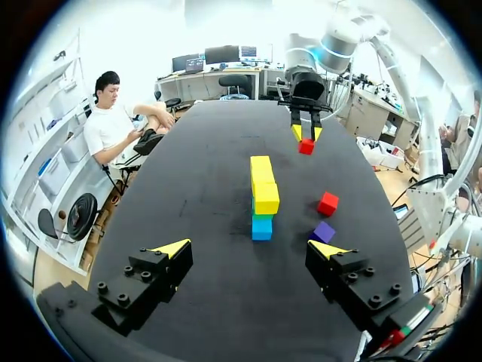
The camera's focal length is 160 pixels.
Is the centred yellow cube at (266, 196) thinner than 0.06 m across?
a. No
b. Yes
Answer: b
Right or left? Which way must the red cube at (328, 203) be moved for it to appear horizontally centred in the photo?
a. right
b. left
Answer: b
